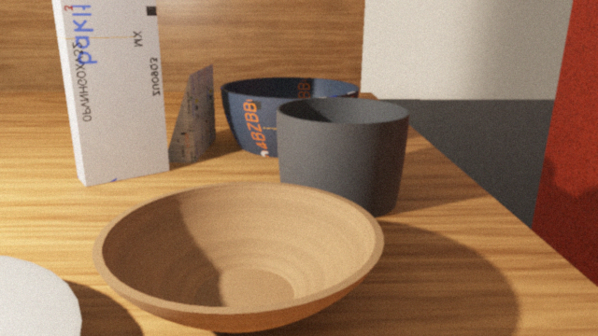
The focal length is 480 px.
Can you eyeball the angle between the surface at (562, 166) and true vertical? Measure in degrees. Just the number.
0
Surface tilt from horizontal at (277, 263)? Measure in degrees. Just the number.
35
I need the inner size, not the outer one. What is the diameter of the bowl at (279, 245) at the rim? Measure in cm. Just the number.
12.8
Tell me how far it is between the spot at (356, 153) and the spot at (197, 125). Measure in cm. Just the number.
20.5
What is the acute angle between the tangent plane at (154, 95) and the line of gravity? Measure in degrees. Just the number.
0
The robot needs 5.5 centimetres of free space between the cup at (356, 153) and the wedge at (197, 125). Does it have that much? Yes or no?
yes
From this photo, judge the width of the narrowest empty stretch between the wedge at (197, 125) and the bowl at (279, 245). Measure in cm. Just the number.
17.0
